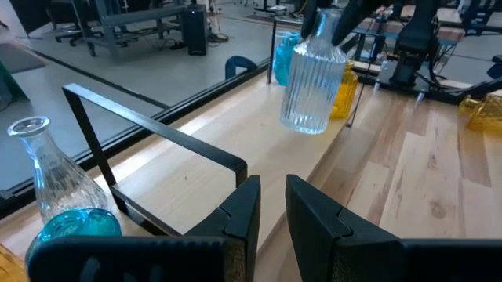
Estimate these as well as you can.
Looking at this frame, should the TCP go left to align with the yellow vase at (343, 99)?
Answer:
No.
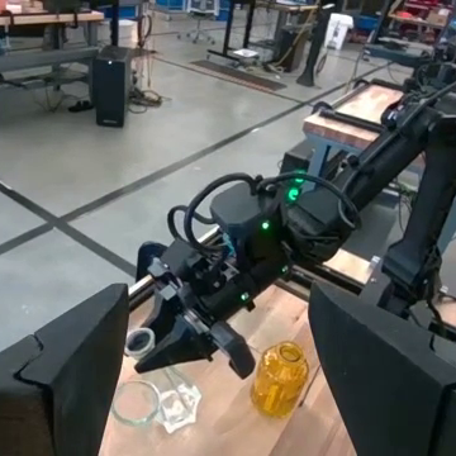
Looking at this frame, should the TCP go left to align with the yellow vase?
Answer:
No.
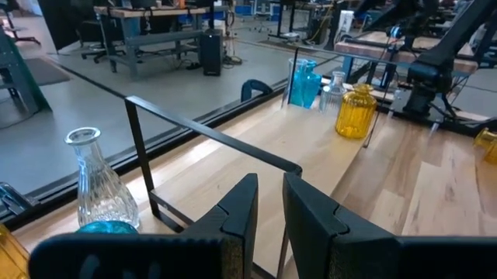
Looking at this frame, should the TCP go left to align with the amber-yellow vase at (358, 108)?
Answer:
No.
